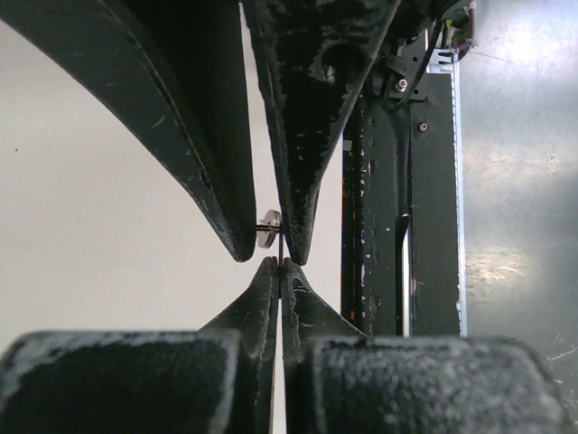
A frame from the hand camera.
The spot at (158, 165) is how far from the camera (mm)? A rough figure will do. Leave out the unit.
400
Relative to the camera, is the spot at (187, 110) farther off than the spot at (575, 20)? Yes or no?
no
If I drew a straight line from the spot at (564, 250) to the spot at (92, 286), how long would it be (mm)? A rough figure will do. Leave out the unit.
550
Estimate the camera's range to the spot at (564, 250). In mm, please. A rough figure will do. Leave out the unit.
486
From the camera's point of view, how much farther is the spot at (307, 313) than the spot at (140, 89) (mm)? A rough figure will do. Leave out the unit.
23
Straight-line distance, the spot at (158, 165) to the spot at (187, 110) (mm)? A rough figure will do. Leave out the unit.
346
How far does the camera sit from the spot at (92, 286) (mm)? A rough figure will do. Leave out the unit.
378
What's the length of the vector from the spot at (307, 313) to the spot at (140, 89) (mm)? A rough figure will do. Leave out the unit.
59
